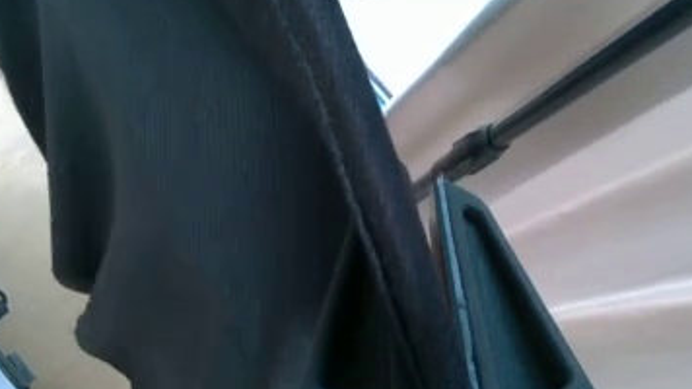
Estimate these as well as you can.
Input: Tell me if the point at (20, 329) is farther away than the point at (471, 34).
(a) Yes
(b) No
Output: (a)
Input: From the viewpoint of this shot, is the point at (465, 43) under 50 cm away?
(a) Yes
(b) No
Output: (b)
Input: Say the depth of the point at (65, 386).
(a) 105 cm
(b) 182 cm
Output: (a)
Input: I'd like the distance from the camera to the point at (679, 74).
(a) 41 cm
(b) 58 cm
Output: (b)
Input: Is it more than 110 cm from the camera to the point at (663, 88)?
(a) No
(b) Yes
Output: (a)
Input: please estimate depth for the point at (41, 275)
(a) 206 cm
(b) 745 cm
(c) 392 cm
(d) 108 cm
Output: (d)
